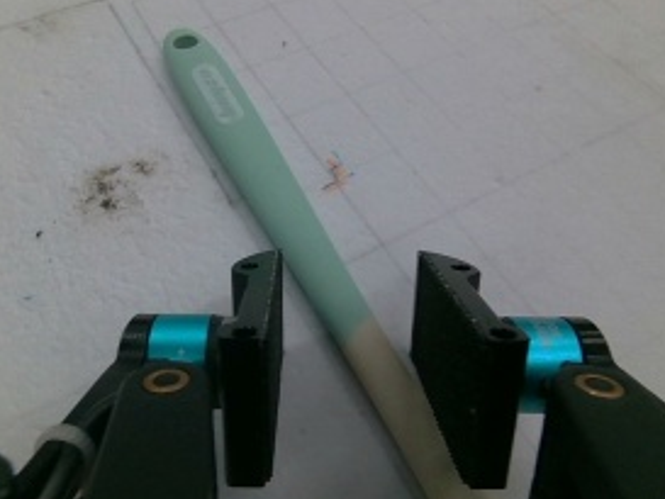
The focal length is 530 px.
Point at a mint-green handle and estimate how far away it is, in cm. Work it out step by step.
Pixel: (225, 118)
Opposite edges: (244, 195), (287, 168)
Span in pixels = sqrt((287 - 244)^2 + (195 - 168)^2) = 51 px
Physical span ≈ 1.3 cm
Distance from the camera = focal length * physical span / span in pixels = 530 * 1.3 / 51 = 13.5 cm
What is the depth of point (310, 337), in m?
0.114
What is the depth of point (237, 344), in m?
0.070
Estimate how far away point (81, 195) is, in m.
0.132
